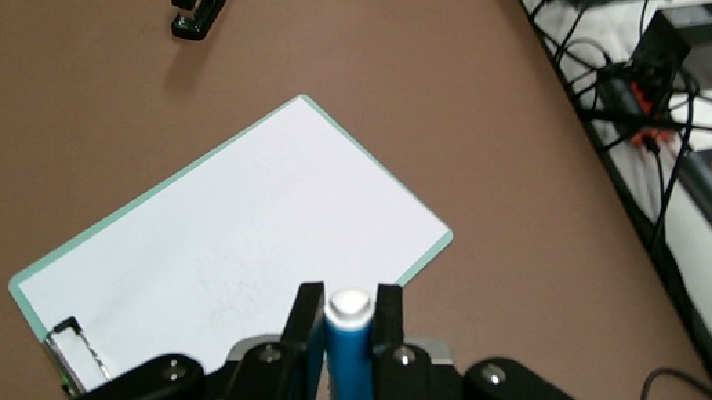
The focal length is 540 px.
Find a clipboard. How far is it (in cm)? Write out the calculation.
Location: (189, 271)
Opposite edges: (61, 371), (384, 168)
Apparent span = √((384 − 61)² + (371 − 168)²) = 381 px
True span ≈ 30.7 cm
Depth = focal length × true span / apparent span = 540 × 30.7 / 381 = 43.5 cm
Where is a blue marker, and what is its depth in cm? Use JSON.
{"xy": [349, 309], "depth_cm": 14.7}
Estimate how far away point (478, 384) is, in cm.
10.7
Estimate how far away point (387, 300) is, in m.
0.146
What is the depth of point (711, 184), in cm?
52.5
